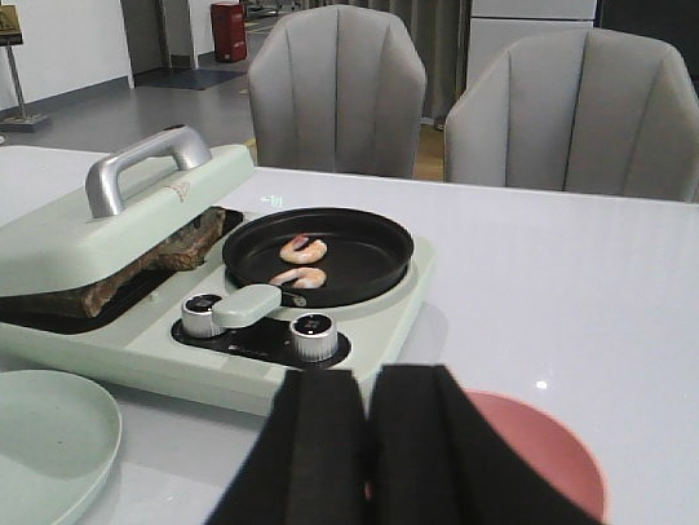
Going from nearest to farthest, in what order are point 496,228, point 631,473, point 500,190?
1. point 631,473
2. point 496,228
3. point 500,190

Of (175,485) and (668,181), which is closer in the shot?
(175,485)

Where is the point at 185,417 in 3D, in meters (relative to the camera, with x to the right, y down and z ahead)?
(-0.119, 0.111, 0.467)

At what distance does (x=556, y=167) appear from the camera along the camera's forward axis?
1301mm

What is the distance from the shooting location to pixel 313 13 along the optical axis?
1.775 metres

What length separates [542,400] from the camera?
1.585ft

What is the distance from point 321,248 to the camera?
22.35 inches

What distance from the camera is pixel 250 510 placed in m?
0.077

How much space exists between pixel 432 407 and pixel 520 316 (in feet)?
1.672

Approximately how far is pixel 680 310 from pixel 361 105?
1.311m

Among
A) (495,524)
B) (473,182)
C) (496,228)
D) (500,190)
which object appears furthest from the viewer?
(473,182)

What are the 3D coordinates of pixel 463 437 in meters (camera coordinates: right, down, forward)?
(0.016, 0.024, 0.090)

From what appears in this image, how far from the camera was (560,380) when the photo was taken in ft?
1.652

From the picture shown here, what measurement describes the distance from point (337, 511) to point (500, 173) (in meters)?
1.281

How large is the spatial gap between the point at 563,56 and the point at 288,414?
131.9cm

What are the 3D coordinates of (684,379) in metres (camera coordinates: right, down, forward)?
(0.262, 0.091, 0.505)

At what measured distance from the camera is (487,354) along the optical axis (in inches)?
21.08

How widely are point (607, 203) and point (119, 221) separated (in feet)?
2.080

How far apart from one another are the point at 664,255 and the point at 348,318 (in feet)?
1.370

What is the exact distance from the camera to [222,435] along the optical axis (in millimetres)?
451

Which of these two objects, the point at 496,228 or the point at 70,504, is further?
the point at 496,228

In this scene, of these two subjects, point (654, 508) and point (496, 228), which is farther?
point (496, 228)

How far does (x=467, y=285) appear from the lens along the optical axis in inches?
25.32
